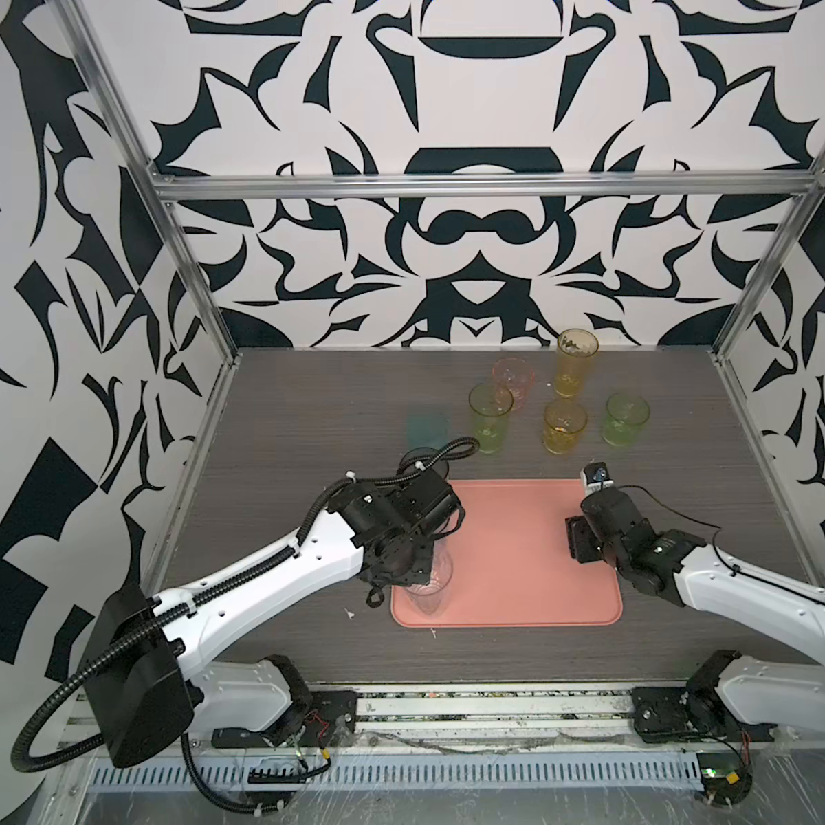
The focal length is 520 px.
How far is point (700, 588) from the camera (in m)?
0.580
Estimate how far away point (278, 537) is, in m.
0.503
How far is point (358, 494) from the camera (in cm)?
55.4
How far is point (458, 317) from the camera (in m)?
1.226
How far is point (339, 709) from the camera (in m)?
0.757
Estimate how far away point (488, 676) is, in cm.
79.7
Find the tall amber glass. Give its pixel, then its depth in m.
(573, 371), 1.166 m
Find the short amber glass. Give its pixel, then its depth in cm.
(560, 435), 108.3 cm
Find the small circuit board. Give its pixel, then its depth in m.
(726, 782), 0.714 m
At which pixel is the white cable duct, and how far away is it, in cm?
(499, 775), 71.6 cm
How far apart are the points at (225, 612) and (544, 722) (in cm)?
54.3
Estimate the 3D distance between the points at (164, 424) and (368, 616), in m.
0.551
